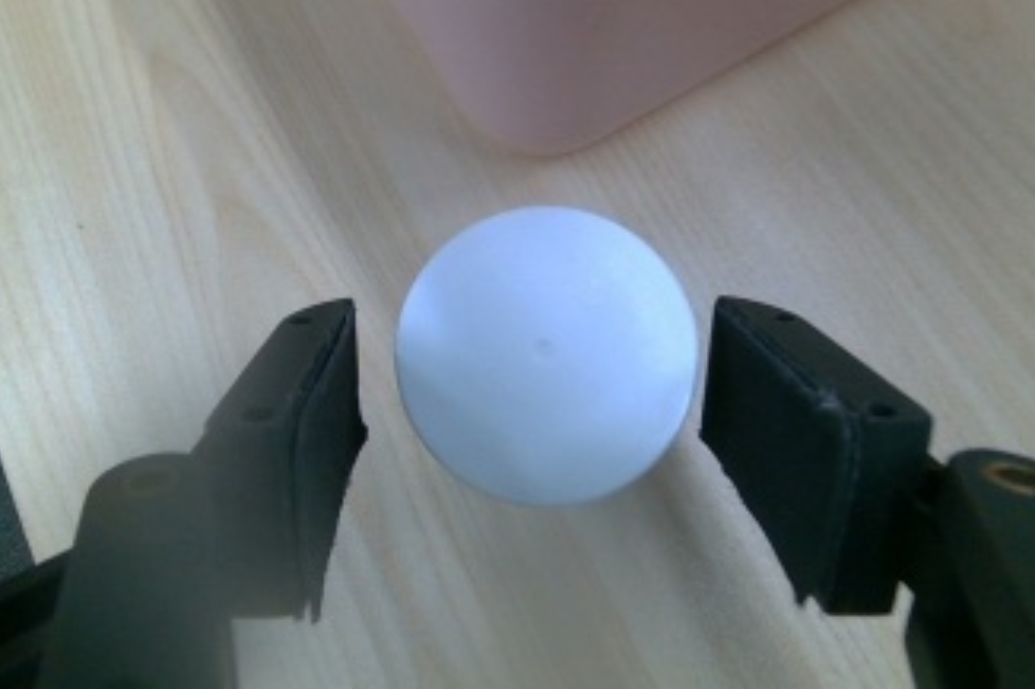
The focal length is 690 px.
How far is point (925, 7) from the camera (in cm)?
14.9
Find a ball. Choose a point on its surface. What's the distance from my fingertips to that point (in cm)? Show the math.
Where the fingertips would meet: pixel (526, 347), depth ≈ 11.2 cm
Ball: pixel (544, 347), depth ≈ 9.3 cm
Forward = object depth - fingertip depth = 9.3 - 11.2 = -1.9 cm
Right of the fingertips ≈ 0.1 cm
Down from the fingertips ≈ -0.1 cm
Total distance = √(forward² + right² + down²) = √((-1.9)² + 0.1² + (-0.1)²) = 1.9 cm
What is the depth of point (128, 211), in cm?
16.5
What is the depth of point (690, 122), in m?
0.15
